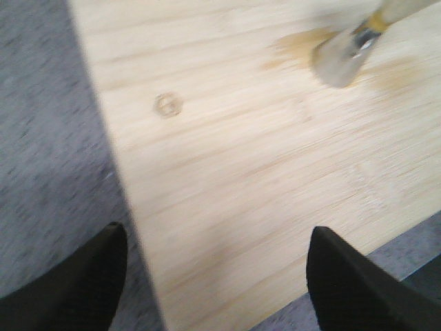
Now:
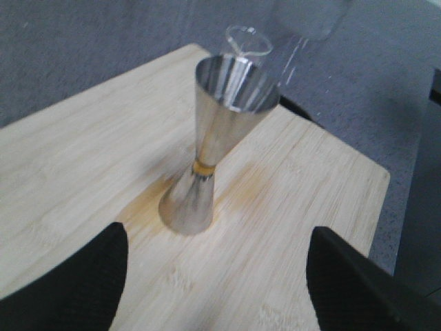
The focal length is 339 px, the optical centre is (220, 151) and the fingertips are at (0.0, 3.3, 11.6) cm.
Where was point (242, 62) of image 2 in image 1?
out of view
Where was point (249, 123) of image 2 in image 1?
out of view
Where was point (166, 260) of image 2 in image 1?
[300, 90]
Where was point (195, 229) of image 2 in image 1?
[333, 82]
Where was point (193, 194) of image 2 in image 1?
[345, 53]
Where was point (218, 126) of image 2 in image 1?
out of view
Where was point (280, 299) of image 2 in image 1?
[373, 169]
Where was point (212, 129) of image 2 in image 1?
out of view
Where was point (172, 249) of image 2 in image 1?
[308, 86]
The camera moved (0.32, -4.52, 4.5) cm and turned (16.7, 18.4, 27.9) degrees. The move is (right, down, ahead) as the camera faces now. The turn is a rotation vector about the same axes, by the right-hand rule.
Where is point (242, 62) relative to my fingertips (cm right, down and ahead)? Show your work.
Same point in image 1: out of view, so can't triangulate
Estimated depth ≈ 19.8 cm
Right of the camera = (x - centre x) × depth / focal length = (242 - 220) × 19.8 / 339 = 1.3 cm
Down from the camera = (y - centre y) × depth / focal length = (62 - 151) × 19.8 / 339 = -5.2 cm
Offset = (right, down, depth) - fingertips = (1.3, -5.2, 19.8) - (0.0, 3.3, 11.6) = (1.3, -8.5, 8.2) cm
Would the fingertips close on that exact spot? no
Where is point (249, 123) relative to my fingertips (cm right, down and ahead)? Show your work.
Same point in image 1: out of view, so can't triangulate
Estimated depth ≈ 18.0 cm
Right of the camera = (x - centre x) × depth / focal length = (249 - 220) × 18.0 / 339 = 1.5 cm
Down from the camera = (y - centre y) × depth / focal length = (123 - 151) × 18.0 / 339 = -1.5 cm
Offset = (right, down, depth) - fingertips = (1.5, -1.5, 18.0) - (0.0, 3.3, 11.6) = (1.5, -4.8, 6.4) cm
Would the fingertips close on that exact spot? no
